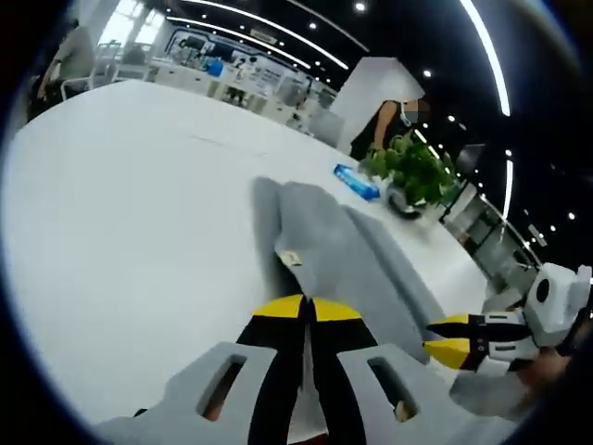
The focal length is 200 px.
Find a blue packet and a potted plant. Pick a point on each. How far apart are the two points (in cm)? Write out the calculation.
Blue packet: pixel (355, 180), depth ≈ 61.8 cm
Potted plant: pixel (421, 178), depth ≈ 58.6 cm
Offset in the image plane ≈ 23.8 cm
Depth offset = 61.8 - 58.6 = 3.2 cm
Straight-line distance = √(offset in the image plane² + depth offset²) = √(23.8² + 3.2²) = 24.0 cm
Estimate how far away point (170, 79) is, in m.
1.491
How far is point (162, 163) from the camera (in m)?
0.239
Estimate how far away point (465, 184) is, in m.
1.535
